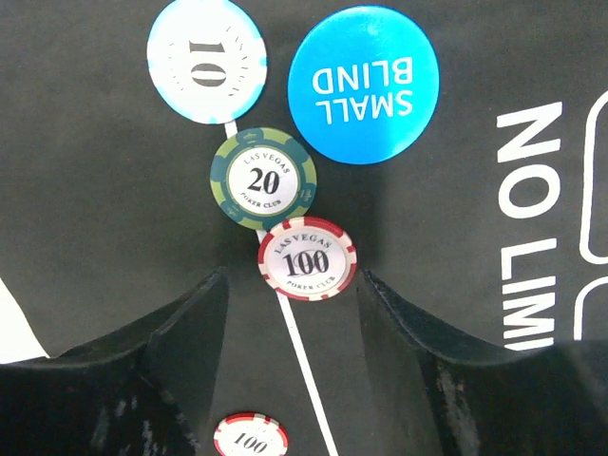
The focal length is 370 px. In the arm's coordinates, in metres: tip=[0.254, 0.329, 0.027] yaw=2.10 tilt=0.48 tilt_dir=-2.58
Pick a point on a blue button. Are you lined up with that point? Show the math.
Blue button: pixel (364, 85)
Where the gripper would land: (293, 272)
Offset right in the picture ~ 0.026 m
Offset up in the picture ~ 0.072 m
Picture right, in the arm's axes = (cos(yaw), sin(yaw)) = (cos(2.10), sin(2.10)) = (-0.505, 0.863)
Picture up, in the arm's axes = (-sin(yaw), cos(yaw)) = (-0.863, -0.505)
Move = offset right * picture right + offset up * picture up = 0.026 * (-0.505, 0.863) + 0.072 * (-0.863, -0.505) = (-0.075, -0.014) m
Goal = tip + move = (0.254, 0.329) + (-0.075, -0.014) = (0.179, 0.315) m
Distance to move = sqrt((-0.075)**2 + (-0.014)**2) = 0.076 m
Lined up (within 0.02 m)? 0.076 >= 0.02, so no
